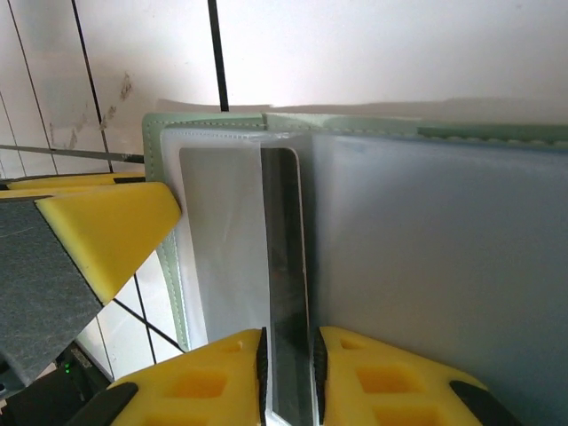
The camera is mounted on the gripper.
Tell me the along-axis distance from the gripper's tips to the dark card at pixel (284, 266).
Around 1.2 centimeters forward.
